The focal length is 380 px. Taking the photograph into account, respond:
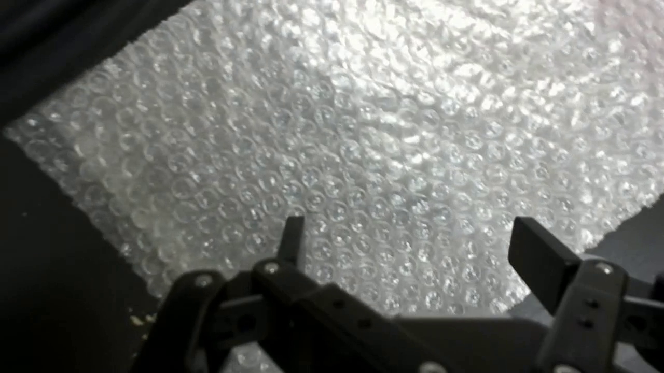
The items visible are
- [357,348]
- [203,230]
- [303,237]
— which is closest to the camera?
[357,348]

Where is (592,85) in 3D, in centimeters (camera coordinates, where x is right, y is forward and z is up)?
(13.3, 19.7, 5.3)

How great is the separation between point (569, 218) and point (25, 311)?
280 mm

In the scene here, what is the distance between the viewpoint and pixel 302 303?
0.302 ft

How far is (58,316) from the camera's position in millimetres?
192

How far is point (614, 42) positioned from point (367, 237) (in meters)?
0.163

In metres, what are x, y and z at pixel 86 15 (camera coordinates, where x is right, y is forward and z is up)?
(-0.124, 0.190, 0.086)

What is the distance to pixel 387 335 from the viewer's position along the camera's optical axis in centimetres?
7.9

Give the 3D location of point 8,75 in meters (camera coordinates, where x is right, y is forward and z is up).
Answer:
(-0.163, 0.191, 0.056)

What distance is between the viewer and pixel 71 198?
0.626ft

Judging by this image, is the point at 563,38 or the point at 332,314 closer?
the point at 332,314

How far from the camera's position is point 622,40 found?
0.197 metres

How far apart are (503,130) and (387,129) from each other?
2.39 inches

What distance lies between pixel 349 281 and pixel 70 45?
0.602 ft

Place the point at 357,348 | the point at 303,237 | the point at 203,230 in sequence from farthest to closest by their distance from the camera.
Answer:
the point at 203,230 > the point at 303,237 > the point at 357,348

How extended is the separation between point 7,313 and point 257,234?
0.434 feet

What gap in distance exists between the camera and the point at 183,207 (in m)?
0.188

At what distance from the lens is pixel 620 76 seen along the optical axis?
197 millimetres

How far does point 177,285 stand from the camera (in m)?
0.106

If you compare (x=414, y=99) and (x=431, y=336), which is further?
(x=414, y=99)

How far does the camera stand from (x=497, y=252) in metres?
0.197

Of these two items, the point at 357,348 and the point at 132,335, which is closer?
the point at 357,348

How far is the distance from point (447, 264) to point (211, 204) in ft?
0.404
